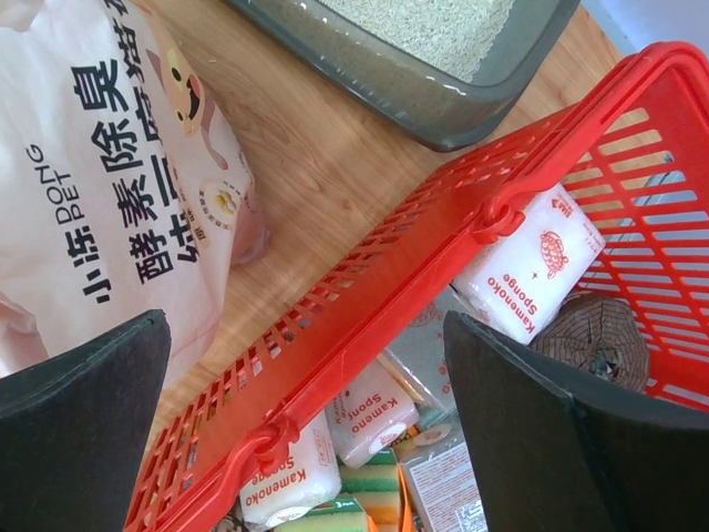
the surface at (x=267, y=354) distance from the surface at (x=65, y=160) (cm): 21.1
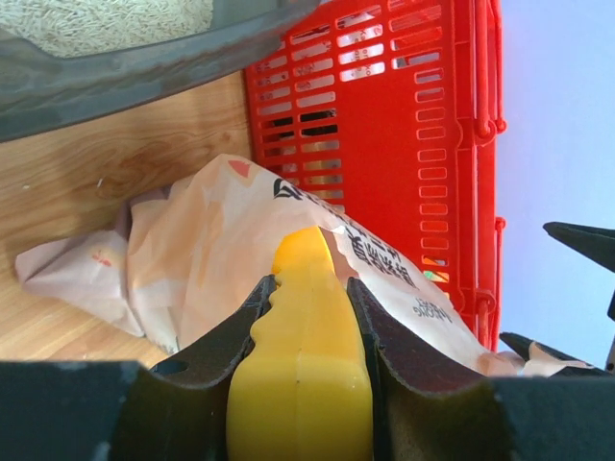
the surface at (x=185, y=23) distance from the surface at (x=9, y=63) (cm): 22.4
